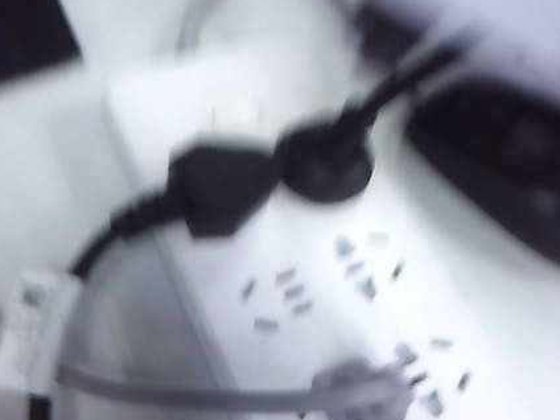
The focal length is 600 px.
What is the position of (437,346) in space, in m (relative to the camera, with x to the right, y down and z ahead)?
(0.054, 0.047, 0.210)

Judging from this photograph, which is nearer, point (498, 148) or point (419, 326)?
point (419, 326)

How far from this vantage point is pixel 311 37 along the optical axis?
0.999 ft

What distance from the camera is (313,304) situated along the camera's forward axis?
20.8 cm

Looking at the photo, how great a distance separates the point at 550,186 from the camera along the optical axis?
250 millimetres

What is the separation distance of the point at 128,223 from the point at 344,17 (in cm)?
17.7

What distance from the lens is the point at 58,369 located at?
0.648 ft

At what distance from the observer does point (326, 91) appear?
267 millimetres

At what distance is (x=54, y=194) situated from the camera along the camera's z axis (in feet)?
0.760

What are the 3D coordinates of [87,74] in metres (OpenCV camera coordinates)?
(-0.086, -0.061, 0.262)

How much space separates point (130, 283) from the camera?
22.2 cm

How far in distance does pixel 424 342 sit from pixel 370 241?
0.040 meters

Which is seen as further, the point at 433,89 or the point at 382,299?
the point at 433,89

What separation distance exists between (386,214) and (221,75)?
9.1cm

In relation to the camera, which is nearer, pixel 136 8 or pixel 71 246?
pixel 71 246

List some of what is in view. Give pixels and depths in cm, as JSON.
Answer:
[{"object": "socket", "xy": [333, 303], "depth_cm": 20.9}]

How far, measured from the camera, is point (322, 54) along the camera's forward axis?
300 mm

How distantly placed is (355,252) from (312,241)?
0.054 ft
